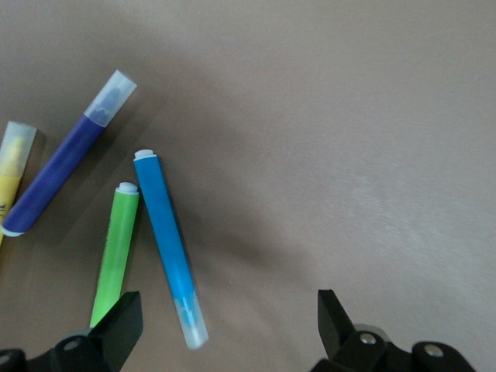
What is the maximum extent of the blue marker @ (147, 166), in mm? Roughly is fine.
The true length of the blue marker @ (147, 166), not its pixel size, is 132 mm.
Let me know the depth of the green pen. Use mm. Roughly is fine.
Seen from the camera, the green pen lies at a depth of 182 mm.
What is the direct line distance between the green pen @ (126, 195) and the blue marker @ (147, 166), in mm? Roughly is fine.
As the crow flies, the green pen @ (126, 195) to the blue marker @ (147, 166) is 22 mm.
What does the blue marker @ (147, 166) measure across, in mm? Roughly is fine.
The blue marker @ (147, 166) is approximately 14 mm in width.
What's the depth to the blue marker @ (147, 166), in mm? Roughly is fine.
The blue marker @ (147, 166) has a depth from the camera of 182 mm.
